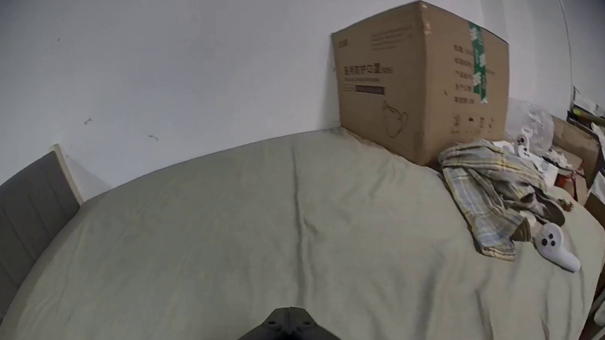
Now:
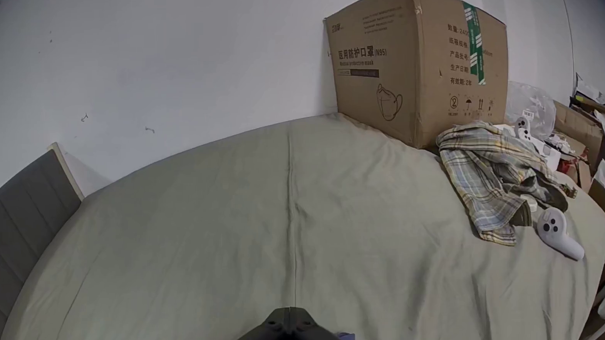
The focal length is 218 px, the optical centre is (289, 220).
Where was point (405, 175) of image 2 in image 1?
[410, 193]
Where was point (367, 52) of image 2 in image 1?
[374, 69]
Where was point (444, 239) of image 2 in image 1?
[448, 255]
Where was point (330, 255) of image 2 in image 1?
[341, 271]
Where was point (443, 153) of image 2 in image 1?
[446, 170]
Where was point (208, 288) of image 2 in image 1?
[220, 302]
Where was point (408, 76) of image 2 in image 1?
[414, 94]
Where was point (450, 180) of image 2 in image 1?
[453, 197]
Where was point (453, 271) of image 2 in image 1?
[458, 286]
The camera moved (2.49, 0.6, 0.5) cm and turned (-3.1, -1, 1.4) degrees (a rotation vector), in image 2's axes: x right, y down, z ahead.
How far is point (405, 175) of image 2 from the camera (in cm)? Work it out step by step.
In image 1: (410, 193)
Lens distortion: too large to triangulate
Depth by eye ≈ 43.8 cm
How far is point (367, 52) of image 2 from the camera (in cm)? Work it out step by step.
In image 1: (374, 69)
Lens distortion: too large to triangulate
Depth by eye ≈ 59.1 cm
